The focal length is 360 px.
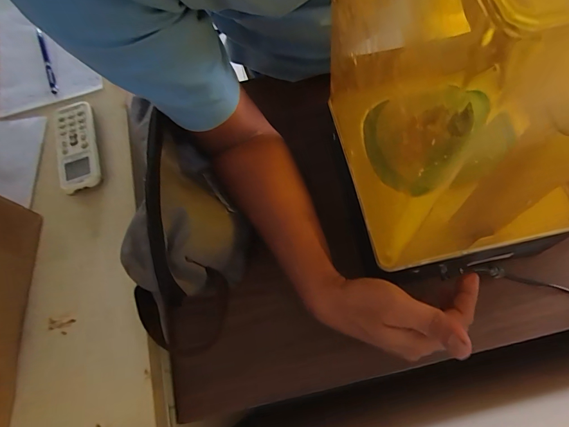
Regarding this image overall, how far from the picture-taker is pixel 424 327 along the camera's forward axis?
11.44 inches

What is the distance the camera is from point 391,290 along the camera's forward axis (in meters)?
0.307

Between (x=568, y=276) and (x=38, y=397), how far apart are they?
1.994 feet

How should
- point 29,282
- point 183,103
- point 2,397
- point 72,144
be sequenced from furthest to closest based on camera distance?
point 72,144
point 29,282
point 2,397
point 183,103

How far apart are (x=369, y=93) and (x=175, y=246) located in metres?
0.263

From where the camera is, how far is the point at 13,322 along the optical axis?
40.7 centimetres

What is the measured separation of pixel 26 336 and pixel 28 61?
404 millimetres

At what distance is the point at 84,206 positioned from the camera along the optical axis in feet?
1.560

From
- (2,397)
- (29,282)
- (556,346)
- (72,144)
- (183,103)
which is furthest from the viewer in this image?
(556,346)

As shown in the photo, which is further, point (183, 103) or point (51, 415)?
point (51, 415)

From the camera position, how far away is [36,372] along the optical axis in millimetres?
412

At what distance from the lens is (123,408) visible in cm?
38.8

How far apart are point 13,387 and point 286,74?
0.506 meters

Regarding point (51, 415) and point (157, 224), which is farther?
point (51, 415)

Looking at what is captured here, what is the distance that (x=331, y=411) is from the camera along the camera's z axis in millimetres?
793

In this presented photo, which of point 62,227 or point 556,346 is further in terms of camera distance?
point 556,346

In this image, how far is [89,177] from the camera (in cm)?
46.2

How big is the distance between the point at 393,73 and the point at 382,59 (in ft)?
0.064

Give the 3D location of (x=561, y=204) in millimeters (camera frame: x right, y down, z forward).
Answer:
(294, -9, 359)

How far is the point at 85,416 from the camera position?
38.4 cm

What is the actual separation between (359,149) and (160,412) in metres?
0.355

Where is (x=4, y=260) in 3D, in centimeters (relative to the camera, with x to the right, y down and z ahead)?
(-30.1, 5.0, 41.3)

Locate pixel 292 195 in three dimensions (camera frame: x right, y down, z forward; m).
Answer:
(0.011, -0.020, 0.408)
